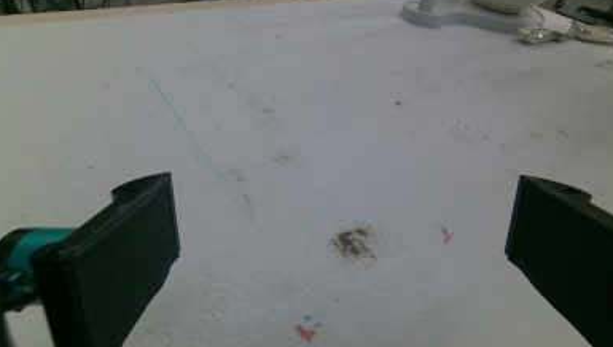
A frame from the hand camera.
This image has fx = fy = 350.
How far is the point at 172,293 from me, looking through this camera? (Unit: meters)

approx. 0.152 meters

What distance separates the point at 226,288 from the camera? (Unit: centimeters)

approx. 15.7 centimeters

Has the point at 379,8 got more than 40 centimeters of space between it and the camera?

yes

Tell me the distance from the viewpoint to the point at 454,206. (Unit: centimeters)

approx. 21.5 centimeters

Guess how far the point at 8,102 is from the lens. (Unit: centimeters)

approx. 23.2 centimeters

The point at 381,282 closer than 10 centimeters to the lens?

no

